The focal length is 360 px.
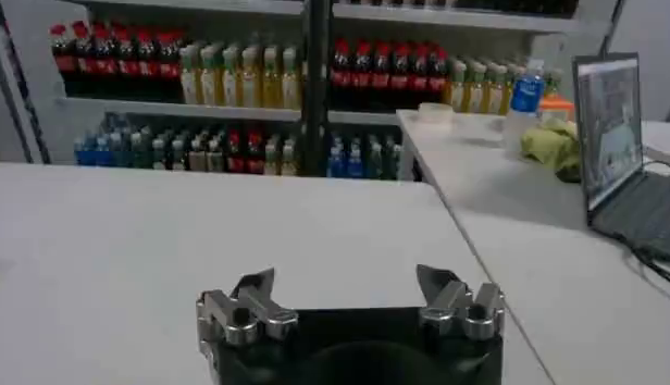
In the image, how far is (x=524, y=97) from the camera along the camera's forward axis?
83.0 cm

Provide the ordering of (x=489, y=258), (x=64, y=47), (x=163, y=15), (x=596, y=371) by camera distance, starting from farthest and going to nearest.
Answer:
(x=163, y=15) > (x=64, y=47) > (x=489, y=258) > (x=596, y=371)

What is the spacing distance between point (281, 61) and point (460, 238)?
1068mm

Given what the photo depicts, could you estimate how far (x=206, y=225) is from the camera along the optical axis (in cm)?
49.2

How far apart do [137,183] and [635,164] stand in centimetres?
92.2

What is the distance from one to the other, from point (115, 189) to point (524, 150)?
0.825 metres

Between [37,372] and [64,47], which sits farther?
[64,47]

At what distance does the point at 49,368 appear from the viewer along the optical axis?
0.286 meters

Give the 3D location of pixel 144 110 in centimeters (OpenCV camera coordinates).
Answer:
(-69.4, -29.7, 131.8)

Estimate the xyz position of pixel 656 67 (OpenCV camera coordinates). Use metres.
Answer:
(1.550, -0.599, 1.717)

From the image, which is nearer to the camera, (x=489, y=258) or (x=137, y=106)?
(x=489, y=258)

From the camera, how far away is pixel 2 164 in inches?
24.73

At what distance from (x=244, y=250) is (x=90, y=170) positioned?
1.257 ft

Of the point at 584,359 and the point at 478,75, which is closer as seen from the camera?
the point at 584,359

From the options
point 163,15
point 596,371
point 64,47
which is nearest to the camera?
point 596,371

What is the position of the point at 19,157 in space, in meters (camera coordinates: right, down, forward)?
(-1.788, -0.199, 2.044)

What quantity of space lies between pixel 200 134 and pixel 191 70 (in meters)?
0.287

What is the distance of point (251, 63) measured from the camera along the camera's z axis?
4.298 ft

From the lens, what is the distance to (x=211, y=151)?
1405 mm

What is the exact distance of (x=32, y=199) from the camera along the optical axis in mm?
525

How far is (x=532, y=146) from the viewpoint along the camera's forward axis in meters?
0.794

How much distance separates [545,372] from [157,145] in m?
1.439

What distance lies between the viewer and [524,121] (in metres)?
0.843
